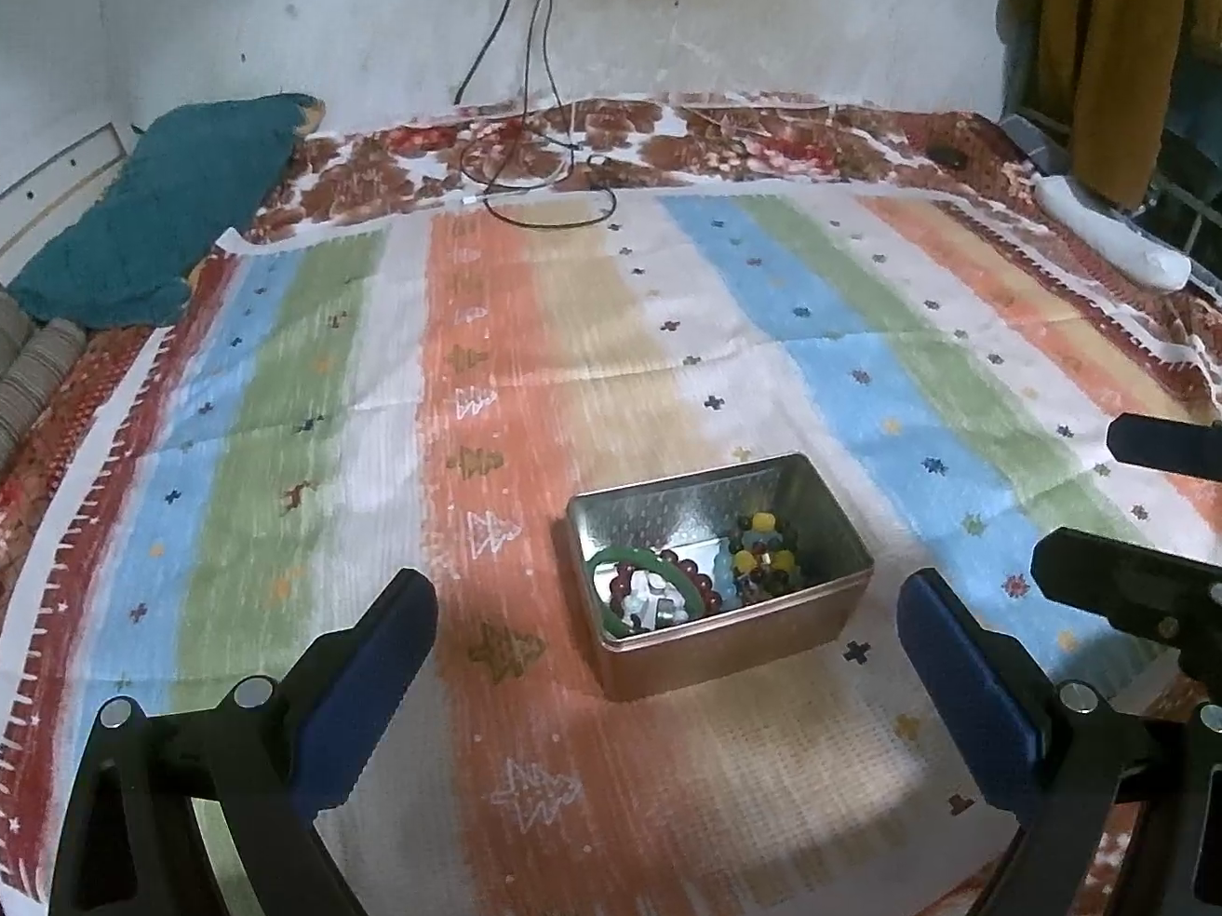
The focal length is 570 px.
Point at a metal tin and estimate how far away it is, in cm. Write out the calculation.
Pixel: (690, 516)
Opposite edges: (704, 472), (742, 670)
Apparent size = √((742 - 704)² + (670 - 472)²) = 202 px
Actual size ≈ 11.1 cm
Distance = focal length × actual size / apparent size = 570 × 11.1 / 202 = 31.3 cm
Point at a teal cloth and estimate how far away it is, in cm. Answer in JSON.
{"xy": [208, 162], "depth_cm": 61.7}
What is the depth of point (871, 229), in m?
0.771
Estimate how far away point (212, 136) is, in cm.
64.2
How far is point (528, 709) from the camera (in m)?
0.255
